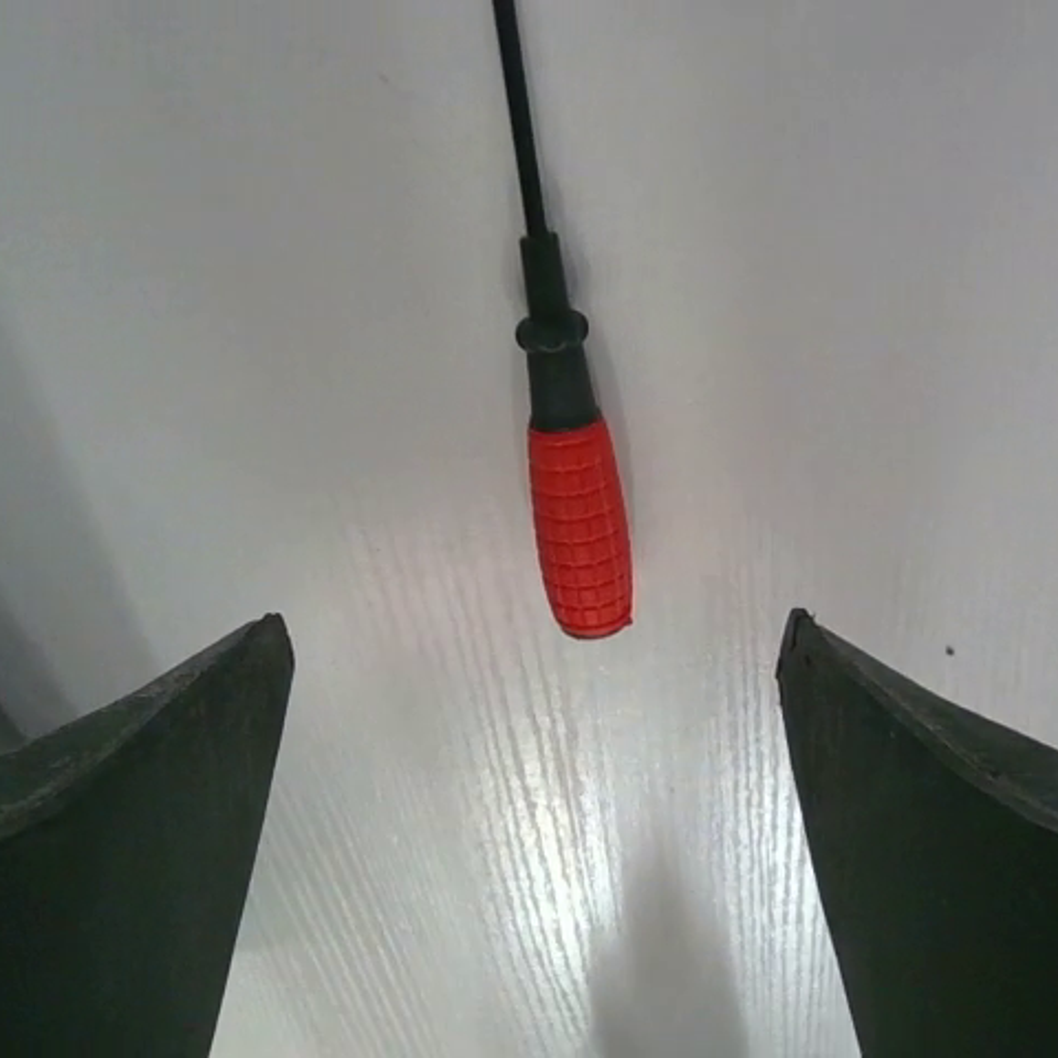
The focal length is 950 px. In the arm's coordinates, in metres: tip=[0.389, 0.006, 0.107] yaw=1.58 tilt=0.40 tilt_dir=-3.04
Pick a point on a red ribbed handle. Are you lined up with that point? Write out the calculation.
Red ribbed handle: pixel (585, 549)
Spot straight below the gripper: (548, 443)
Error right in the picture ≈ 0.010 m
Error up in the picture ≈ -0.026 m
Picture right, in the arm's axes = (cos(yaw), sin(yaw)) = (cos(1.58), sin(1.58)) = (-0.009, 1.000)
Picture up, in the arm's axes = (-sin(yaw), cos(yaw)) = (-1.000, -0.009)
Move = error right * picture right + error up * picture up = 0.010 * (-0.009, 1.000) + (-0.026) * (-1.000, -0.009) = (0.026, 0.010) m
Goal = tip + move = (0.389, 0.006) + (0.026, 0.010) = (0.415, 0.016) m
Length of the move = sqrt(0.026^2 + 0.010^2) = 0.028 m
Lined up (within 0.02 m)? 0.028 >= 0.02, so no
